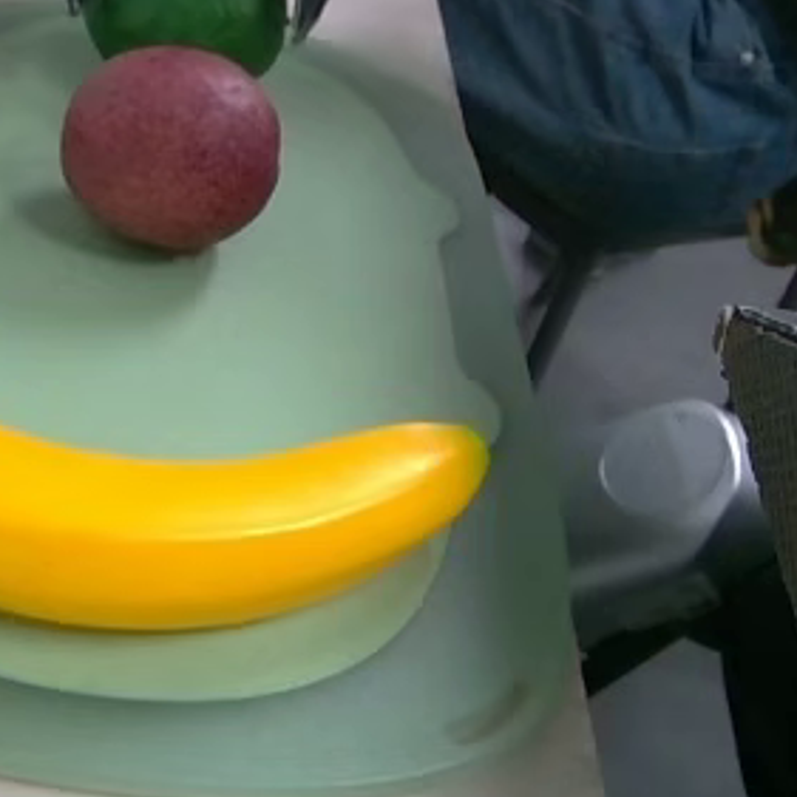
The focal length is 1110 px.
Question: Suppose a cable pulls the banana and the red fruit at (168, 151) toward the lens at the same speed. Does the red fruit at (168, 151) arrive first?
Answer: No.

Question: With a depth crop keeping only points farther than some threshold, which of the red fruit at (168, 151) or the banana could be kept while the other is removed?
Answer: The red fruit.

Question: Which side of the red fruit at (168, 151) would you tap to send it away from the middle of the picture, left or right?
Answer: Right.

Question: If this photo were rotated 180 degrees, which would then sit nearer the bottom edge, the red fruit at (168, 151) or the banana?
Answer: The red fruit.

